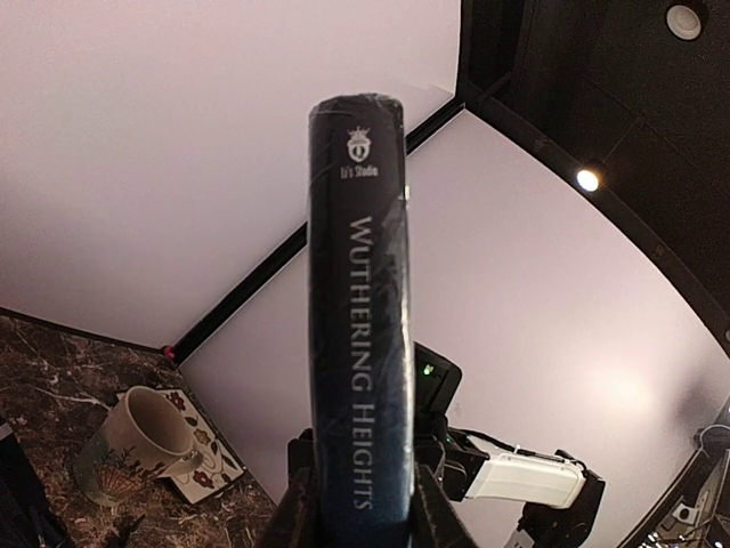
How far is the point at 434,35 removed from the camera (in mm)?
686

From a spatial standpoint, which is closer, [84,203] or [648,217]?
[84,203]

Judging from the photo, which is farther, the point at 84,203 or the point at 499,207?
the point at 499,207

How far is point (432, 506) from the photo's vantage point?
0.220ft

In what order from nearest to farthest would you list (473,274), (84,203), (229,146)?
(84,203)
(229,146)
(473,274)

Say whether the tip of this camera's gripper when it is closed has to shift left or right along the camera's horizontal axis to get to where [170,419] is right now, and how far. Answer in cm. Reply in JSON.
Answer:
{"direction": "left", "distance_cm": 21.6}

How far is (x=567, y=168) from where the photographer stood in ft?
7.497

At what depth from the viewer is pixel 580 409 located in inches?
26.75

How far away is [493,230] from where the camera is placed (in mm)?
829

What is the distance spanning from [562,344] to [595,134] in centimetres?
217.1

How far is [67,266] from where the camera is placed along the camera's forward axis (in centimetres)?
47.2

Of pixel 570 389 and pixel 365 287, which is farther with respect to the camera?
pixel 570 389

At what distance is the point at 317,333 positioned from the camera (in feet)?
0.239

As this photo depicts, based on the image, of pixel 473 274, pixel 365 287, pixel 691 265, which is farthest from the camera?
pixel 691 265

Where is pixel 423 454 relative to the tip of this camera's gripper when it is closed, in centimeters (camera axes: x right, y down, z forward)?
(4.3, 6.6, 14.9)

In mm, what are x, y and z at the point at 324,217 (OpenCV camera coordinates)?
(-6, -11, 74)

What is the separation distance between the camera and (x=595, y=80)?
1919 mm

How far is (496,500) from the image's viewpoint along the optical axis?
0.662 metres

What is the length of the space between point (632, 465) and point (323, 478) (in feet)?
2.888

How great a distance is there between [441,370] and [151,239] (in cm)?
49.3

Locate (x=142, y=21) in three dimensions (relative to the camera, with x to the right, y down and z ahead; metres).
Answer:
(-0.232, -0.277, 0.320)

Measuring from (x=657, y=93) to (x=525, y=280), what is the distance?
76.76 inches

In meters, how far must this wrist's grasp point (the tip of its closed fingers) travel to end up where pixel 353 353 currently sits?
0.045

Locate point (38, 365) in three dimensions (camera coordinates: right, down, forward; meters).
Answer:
(-0.429, 0.122, 0.398)

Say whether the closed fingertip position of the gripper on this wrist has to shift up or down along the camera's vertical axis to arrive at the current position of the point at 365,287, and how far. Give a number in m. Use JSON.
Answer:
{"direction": "up", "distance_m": 0.052}

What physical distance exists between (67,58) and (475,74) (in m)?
2.965

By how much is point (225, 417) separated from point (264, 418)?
0.096m
